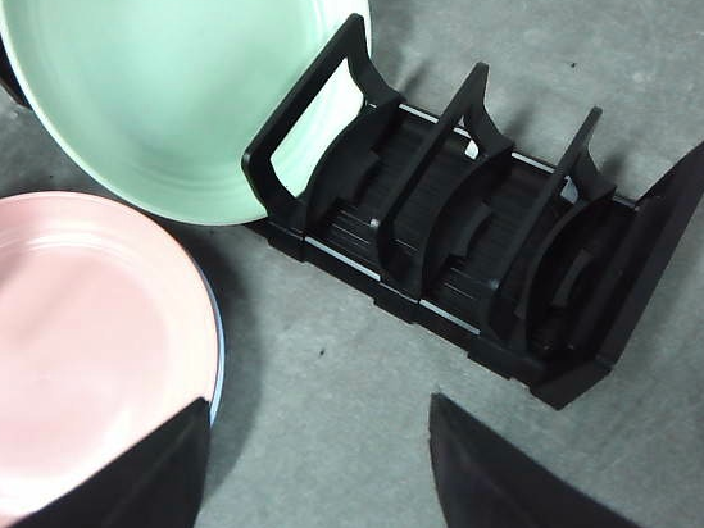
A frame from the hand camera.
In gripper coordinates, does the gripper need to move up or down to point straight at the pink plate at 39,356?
Shift down.
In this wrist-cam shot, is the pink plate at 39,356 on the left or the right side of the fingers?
Left.
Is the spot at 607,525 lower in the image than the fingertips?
Yep.
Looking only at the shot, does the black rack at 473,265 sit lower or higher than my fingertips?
The black rack at 473,265 is higher in the shot.
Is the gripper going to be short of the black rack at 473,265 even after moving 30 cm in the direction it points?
Nope
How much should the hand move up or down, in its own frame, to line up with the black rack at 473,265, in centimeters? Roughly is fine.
It's 4 cm down in the gripper's frame.
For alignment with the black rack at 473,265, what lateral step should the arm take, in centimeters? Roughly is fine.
That's 8 cm to the right.
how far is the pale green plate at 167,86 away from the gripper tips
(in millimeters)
229 mm, roughly.
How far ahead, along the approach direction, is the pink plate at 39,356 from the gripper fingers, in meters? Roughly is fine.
Roughly 0.18 m ahead of the tips.
